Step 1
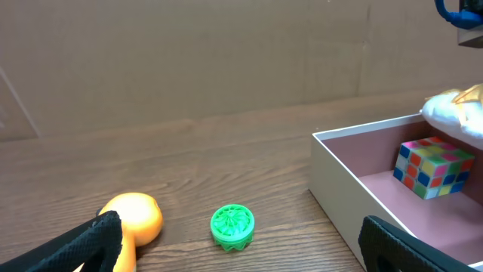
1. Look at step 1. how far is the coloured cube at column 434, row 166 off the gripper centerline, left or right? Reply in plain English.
Probably 23.0 cm right.
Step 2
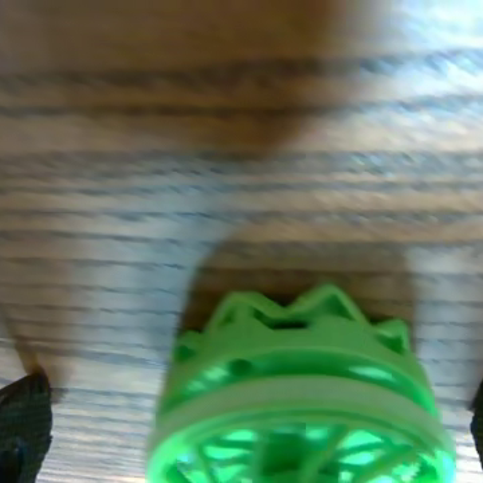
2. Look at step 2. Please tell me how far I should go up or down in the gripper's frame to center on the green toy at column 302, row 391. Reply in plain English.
Estimate: 2.7 cm up.
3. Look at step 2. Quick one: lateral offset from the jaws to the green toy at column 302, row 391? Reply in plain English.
0.6 cm right to line up with the green toy at column 302, row 391.
